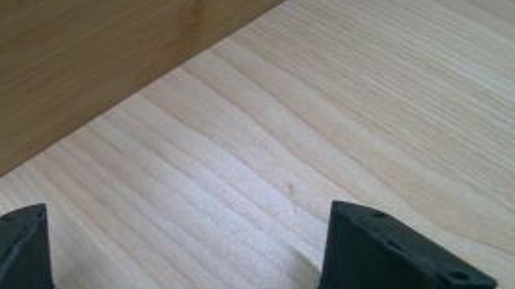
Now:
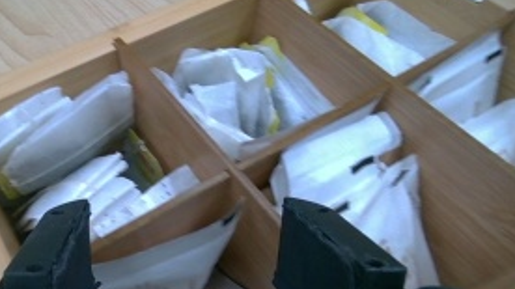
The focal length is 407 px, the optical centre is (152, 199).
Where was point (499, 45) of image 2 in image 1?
out of view
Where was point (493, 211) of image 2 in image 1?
out of view
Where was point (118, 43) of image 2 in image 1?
out of view
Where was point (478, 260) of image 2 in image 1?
out of view
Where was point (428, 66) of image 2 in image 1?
out of view
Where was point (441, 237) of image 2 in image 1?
out of view
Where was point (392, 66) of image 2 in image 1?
out of view
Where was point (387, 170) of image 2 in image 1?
out of view
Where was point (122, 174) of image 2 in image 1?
out of view
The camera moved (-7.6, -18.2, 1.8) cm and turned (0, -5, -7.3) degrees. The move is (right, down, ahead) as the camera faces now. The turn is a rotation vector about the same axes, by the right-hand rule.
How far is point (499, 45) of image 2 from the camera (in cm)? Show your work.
Same point in image 1: out of view, so can't triangulate
Depth ~ 15.7 cm
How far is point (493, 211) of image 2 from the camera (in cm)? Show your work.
Same point in image 1: out of view, so can't triangulate
Depth ~ 12.9 cm
